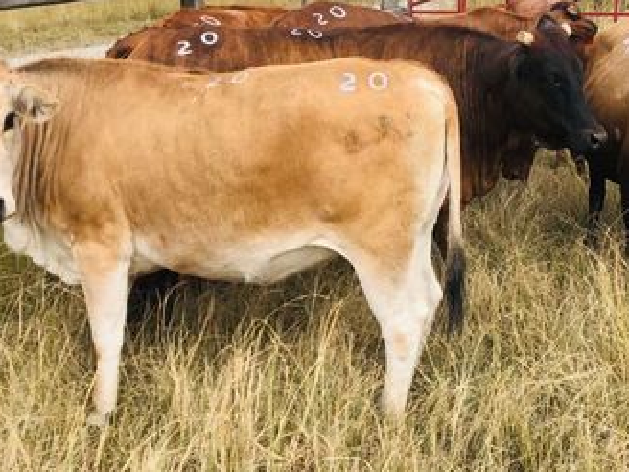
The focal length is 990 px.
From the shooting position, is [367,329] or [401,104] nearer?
[401,104]

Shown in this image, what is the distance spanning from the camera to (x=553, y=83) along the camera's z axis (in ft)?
16.9

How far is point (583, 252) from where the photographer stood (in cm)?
539

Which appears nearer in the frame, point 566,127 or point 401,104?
point 401,104

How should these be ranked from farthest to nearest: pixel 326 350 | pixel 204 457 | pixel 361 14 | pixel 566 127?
1. pixel 361 14
2. pixel 566 127
3. pixel 326 350
4. pixel 204 457

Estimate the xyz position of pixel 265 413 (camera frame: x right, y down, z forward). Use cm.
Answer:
(-18, 67, 386)

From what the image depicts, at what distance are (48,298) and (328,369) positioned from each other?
1.46 m

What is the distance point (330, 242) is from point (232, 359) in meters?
0.59

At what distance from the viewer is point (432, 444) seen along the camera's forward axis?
11.8 feet

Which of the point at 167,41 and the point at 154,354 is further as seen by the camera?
the point at 167,41

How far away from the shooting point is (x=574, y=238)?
586cm

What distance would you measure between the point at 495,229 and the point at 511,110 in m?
0.80

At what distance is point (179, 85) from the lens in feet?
13.6

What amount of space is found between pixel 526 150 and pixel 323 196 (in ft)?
6.97

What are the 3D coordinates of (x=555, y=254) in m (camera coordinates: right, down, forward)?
(1.34, 0.11, 5.39)

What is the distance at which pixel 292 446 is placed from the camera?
3.53 metres

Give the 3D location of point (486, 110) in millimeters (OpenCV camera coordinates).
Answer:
(960, -703, 5437)

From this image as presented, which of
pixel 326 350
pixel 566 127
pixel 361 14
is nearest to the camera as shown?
pixel 326 350

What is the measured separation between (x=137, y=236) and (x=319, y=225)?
77cm

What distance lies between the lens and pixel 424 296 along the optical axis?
401 cm

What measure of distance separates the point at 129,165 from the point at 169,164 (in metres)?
0.17

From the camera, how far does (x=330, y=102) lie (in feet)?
12.6

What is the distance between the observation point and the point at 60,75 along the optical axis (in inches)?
169
